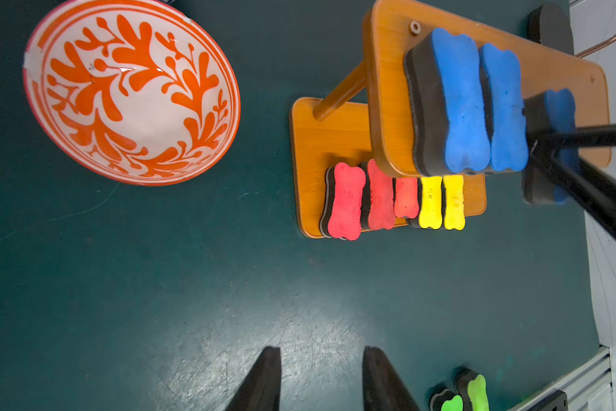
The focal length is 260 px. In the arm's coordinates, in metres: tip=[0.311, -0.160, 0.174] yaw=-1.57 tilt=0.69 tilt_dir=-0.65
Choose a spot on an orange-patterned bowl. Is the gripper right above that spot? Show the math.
Orange-patterned bowl: at (131, 88)
Going straight down, the gripper lands at: (244, 284)
Gap right in the image ≈ -0.088 m
Gap up in the image ≈ 0.148 m
Image right, in the arm's axes = (cos(yaw), sin(yaw)) = (cos(-1.57), sin(-1.57)) = (0.001, -1.000)
Image up, in the arm's axes = (-sin(yaw), cos(yaw)) = (1.000, 0.001)
Move = gap right × image right + gap up × image up = -0.088 × (0.001, -1.000) + 0.148 × (1.000, 0.001) = (0.148, 0.088) m
Target = tip + move = (0.311, -0.160) + (0.148, 0.088) = (0.459, -0.072) m
Distance to move = √(0.148² + 0.088²) = 0.172 m
Lined up (within 0.02 m)? 0.172 ≥ 0.02, so no
